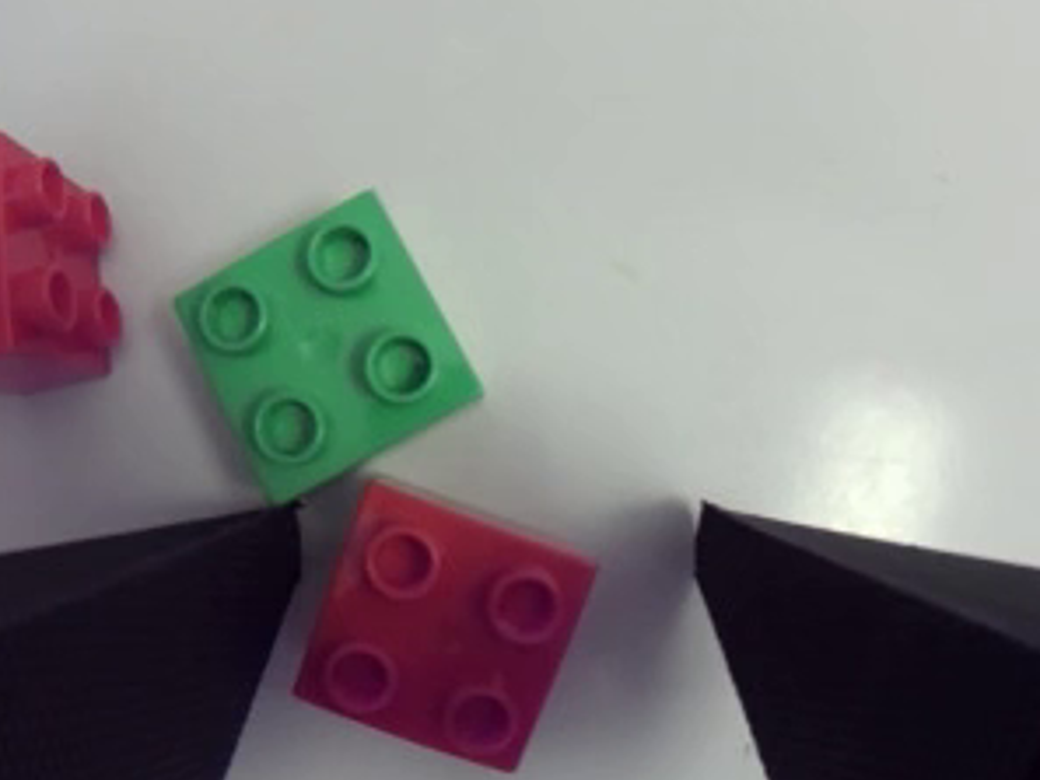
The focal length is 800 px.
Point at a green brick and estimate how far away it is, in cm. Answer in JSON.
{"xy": [334, 362], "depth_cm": 10.0}
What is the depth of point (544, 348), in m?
0.120
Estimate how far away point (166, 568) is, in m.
0.068
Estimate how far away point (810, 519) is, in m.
0.118
